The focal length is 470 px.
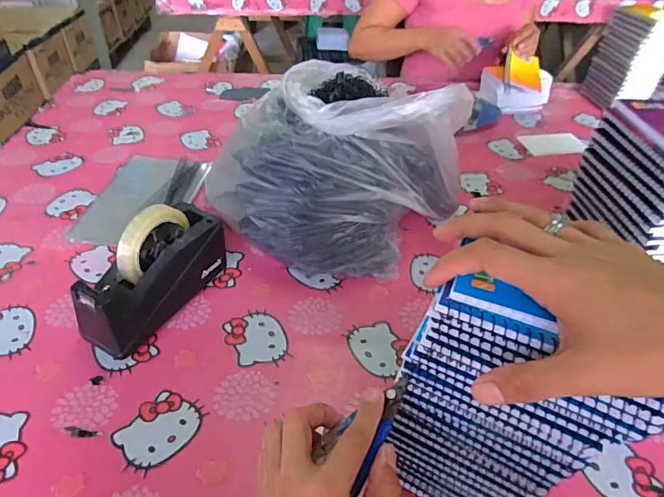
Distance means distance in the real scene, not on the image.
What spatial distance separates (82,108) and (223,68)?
5.476 feet

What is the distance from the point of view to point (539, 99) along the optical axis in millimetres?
1132

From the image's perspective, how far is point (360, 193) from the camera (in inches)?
25.69

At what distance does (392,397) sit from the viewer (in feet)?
1.146

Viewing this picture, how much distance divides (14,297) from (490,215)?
637mm

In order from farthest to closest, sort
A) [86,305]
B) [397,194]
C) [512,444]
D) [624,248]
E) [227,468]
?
1. [397,194]
2. [86,305]
3. [227,468]
4. [512,444]
5. [624,248]

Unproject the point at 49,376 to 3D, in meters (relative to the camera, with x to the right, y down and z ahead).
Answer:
(-0.331, 0.151, 0.523)

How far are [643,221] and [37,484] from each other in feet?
2.080

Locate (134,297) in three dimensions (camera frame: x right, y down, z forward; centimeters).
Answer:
(-23.5, 5.9, 53.9)

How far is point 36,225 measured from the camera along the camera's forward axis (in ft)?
2.429

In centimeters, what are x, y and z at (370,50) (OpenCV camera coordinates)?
(10.1, -53.4, 126.5)

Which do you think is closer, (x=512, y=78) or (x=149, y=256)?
(x=149, y=256)

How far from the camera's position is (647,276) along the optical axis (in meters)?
0.250

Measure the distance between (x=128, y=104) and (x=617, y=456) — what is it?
3.746 ft

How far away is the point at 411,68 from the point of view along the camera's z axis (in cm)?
135.1

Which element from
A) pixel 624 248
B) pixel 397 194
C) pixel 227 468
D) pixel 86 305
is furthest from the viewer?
pixel 397 194

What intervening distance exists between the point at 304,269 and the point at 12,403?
0.385 metres

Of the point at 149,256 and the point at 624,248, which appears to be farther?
the point at 149,256

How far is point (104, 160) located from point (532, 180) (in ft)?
2.773

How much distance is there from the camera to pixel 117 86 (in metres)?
1.205

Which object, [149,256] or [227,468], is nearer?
[227,468]

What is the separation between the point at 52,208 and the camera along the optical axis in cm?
77.3

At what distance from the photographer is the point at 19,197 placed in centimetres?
79.7
